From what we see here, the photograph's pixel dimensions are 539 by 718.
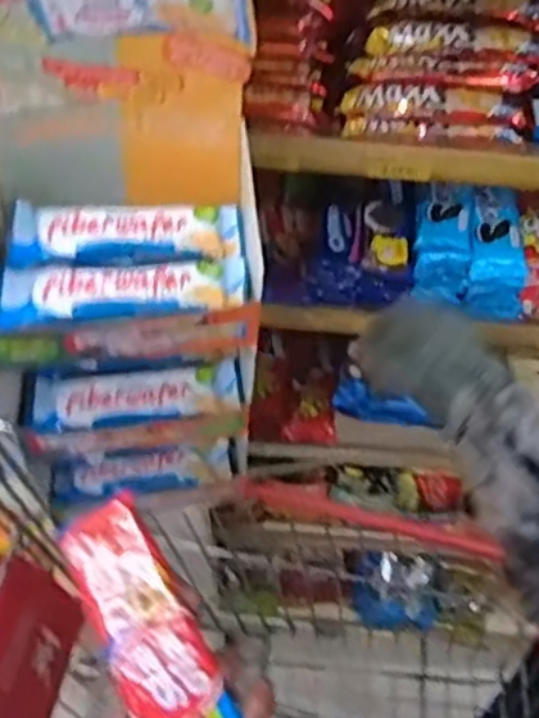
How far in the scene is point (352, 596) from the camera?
1.365 m

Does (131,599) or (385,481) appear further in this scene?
(385,481)

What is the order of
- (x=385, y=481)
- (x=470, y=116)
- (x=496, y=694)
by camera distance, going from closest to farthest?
(x=470, y=116), (x=496, y=694), (x=385, y=481)

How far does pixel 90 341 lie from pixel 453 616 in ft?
3.532

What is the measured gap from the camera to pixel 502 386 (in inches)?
22.61

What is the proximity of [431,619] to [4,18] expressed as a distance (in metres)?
1.180

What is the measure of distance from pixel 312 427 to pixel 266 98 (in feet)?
1.495

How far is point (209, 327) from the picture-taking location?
1.513ft

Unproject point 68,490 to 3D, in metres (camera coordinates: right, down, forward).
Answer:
(-0.150, 0.095, 0.667)

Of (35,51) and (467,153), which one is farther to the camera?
(467,153)

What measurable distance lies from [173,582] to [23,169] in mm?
254

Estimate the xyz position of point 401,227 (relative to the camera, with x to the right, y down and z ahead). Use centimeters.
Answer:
(12.4, -12.5, 73.4)

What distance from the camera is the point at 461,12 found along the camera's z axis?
23.79 inches

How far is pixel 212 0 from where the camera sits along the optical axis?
0.403 m

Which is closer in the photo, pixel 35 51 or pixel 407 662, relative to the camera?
pixel 35 51

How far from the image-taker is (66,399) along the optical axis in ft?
1.859

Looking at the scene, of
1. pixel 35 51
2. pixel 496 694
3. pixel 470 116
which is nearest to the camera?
pixel 35 51

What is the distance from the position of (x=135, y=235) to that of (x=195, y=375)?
127mm

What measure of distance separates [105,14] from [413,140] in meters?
0.281

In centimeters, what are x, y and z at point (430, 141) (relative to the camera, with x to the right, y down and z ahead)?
(12.9, -17.5, 61.3)

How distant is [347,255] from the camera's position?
0.762m

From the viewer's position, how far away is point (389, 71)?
0.602 m

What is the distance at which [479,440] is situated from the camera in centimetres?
57.0
